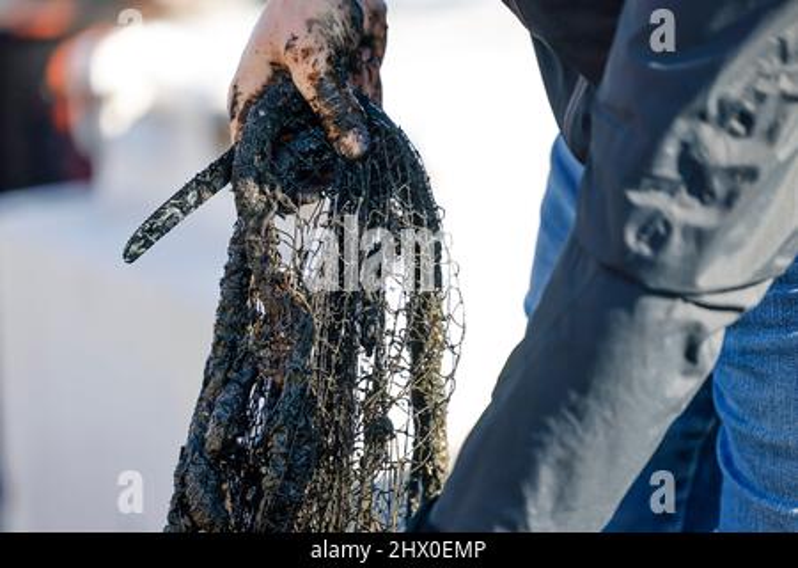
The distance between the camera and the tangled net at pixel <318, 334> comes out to 5 feet.
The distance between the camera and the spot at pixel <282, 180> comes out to 6 feet.
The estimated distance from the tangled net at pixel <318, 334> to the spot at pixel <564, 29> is 1 foot.
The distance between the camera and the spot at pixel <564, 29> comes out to 5 feet.
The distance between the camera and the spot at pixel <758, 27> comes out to 4 feet.
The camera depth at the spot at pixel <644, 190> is 4 feet.
